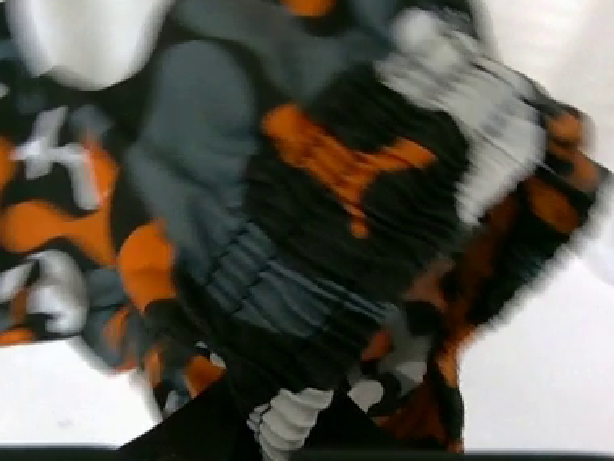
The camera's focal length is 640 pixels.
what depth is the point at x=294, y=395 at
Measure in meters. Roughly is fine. 0.09 m
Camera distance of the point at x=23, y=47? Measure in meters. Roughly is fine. 0.27 m
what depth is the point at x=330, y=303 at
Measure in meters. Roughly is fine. 0.09 m
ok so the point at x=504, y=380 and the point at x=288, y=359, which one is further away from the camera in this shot The point at x=504, y=380
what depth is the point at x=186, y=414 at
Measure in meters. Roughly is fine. 0.09 m
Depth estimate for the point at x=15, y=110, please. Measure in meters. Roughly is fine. 0.28 m
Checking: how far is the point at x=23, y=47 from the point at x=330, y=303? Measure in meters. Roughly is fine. 0.23 m
